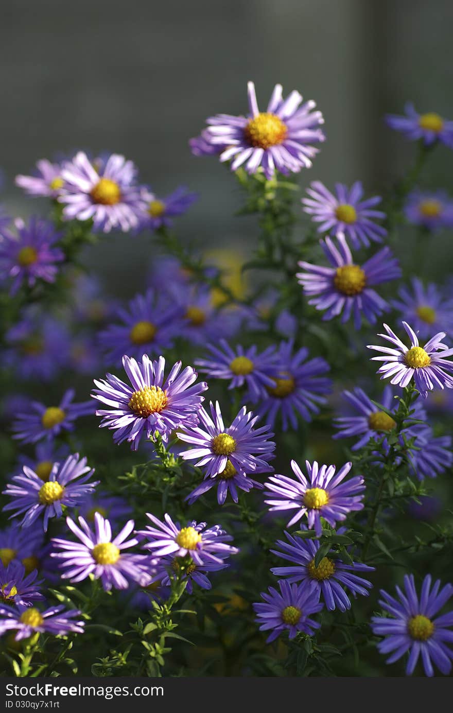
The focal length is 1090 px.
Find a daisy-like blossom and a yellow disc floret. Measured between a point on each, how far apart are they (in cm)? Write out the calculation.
Daisy-like blossom: at (266, 135), depth: about 27.4 cm
Yellow disc floret: at (265, 131), depth: about 27.4 cm
Difference in the image plane: about 0.1 cm
Depth difference = 27.4 - 27.4 = 0.0 cm
Total distance = sqrt(difference in the image plane^2 + depth difference^2) = sqrt(0.1^2 + 0.0^2) = 0.1 cm
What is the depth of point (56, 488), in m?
0.245
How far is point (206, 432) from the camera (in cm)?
24.2
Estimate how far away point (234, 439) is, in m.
0.239
